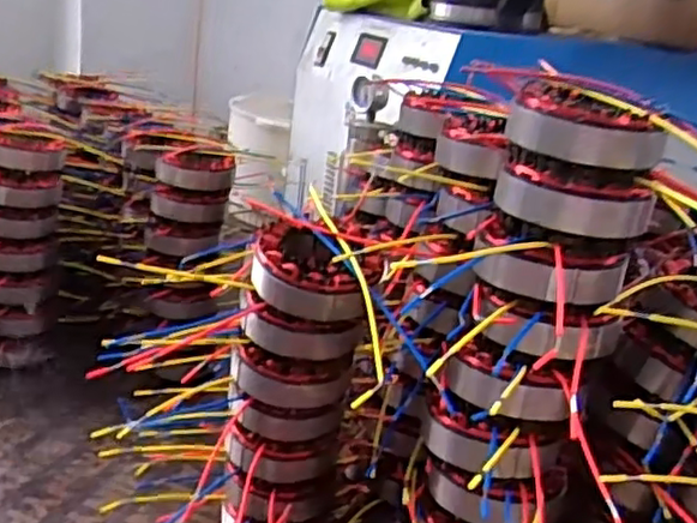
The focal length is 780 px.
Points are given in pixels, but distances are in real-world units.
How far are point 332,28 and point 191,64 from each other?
573mm

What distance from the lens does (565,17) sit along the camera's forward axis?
1131 millimetres

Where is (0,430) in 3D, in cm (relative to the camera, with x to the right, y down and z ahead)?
(-34.9, 16.9, 76.9)

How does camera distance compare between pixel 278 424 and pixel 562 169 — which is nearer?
pixel 562 169

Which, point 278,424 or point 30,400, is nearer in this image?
point 278,424

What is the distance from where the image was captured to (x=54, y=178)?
32.71 inches

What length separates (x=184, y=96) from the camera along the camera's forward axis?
5.322 feet

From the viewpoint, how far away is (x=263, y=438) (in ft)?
1.840

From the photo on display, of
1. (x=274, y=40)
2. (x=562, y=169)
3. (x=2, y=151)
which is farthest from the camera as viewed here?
(x=274, y=40)

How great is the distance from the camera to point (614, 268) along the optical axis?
0.456 metres

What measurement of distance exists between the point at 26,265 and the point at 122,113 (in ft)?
0.844

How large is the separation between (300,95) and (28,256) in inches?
19.08

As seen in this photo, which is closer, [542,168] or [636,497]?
[542,168]

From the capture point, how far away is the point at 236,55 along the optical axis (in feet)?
5.094

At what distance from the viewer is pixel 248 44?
153.5 centimetres

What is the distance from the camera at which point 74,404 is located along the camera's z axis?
0.835 m

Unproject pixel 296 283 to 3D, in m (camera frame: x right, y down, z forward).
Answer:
(-0.032, 0.014, 0.483)

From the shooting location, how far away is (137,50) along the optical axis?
1578 mm

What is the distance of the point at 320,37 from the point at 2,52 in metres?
1.046

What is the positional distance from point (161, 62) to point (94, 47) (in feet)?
0.444

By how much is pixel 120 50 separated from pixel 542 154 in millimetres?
1321

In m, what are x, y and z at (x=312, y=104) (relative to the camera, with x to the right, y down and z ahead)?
(-0.052, -0.226, 1.126)

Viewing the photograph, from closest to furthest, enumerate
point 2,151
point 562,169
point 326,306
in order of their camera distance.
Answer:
point 562,169
point 326,306
point 2,151
